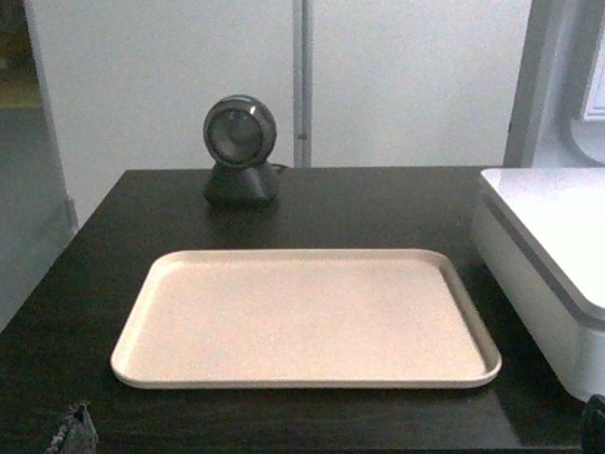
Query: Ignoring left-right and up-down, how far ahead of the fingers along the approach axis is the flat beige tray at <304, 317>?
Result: Approx. 0.370m
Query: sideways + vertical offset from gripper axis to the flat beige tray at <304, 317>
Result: Right 0.014m, down 0.210m
